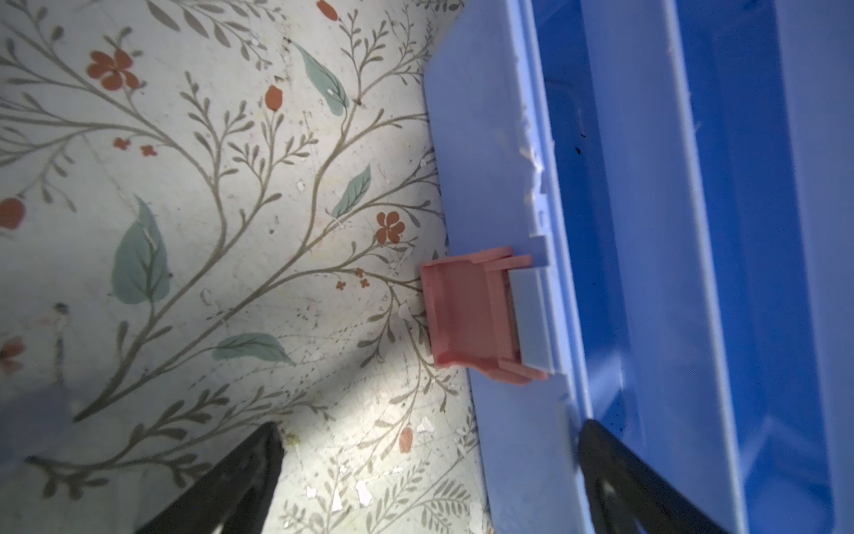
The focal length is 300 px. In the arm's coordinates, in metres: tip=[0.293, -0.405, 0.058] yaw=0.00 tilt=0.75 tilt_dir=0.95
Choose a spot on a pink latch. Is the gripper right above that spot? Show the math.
Pink latch: pixel (455, 329)
Where the gripper would land: (374, 400)
Error right in the picture ≈ 0.027 m
Error up in the picture ≈ 0.030 m
Picture right, in the arm's axes = (cos(yaw), sin(yaw)) = (cos(0.00), sin(0.00)) = (1.000, 0.000)
Picture up, in the arm's axes = (-sin(yaw), cos(yaw)) = (0.000, 1.000)
Move = error right × picture right + error up × picture up = 0.027 × (1.000, 0.000) + 0.030 × (0.000, 1.000) = (0.027, 0.030) m
Target = tip + move = (0.293, -0.405) + (0.027, 0.030) = (0.320, -0.375) m
Distance to move = √(0.027² + 0.030²) = 0.040 m
Lined up (within 0.02 m)? 0.040 ≥ 0.02, so no
